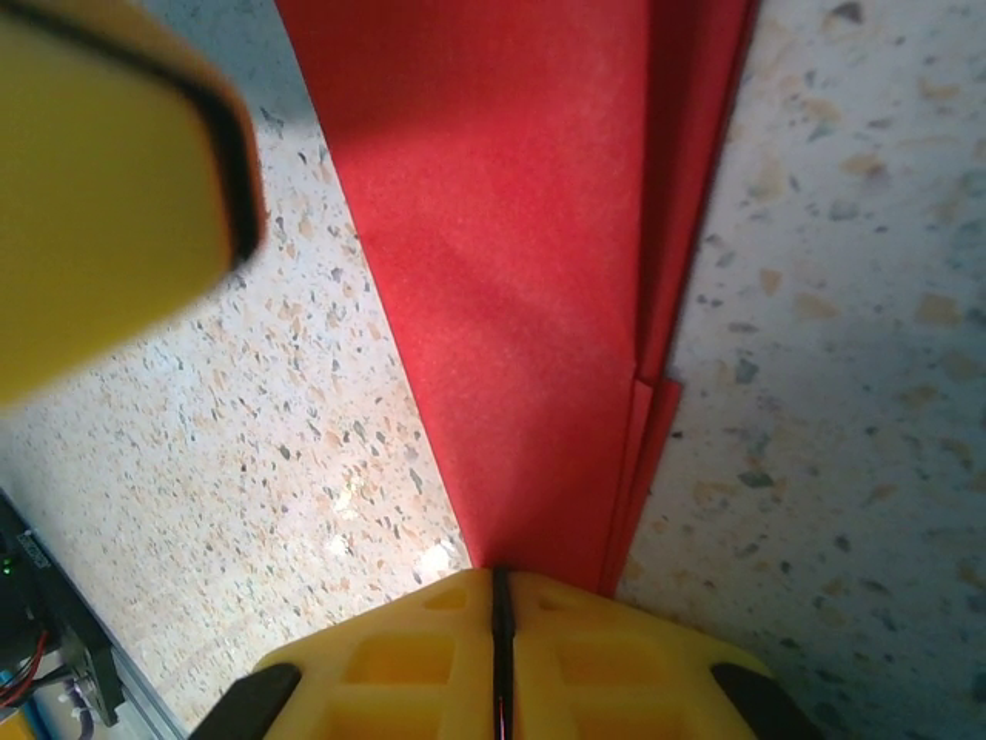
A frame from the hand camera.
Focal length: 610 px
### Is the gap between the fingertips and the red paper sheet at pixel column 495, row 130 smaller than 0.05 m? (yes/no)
No.

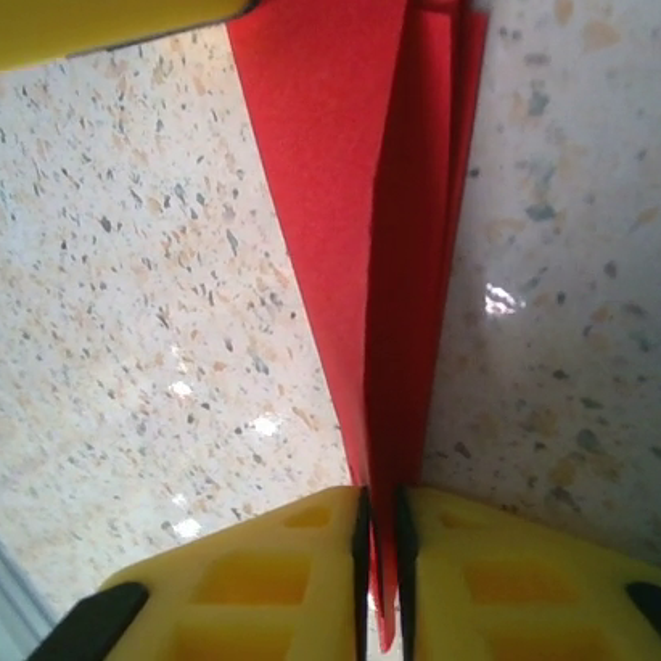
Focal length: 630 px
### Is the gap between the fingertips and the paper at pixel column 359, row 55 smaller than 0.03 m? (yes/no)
No.

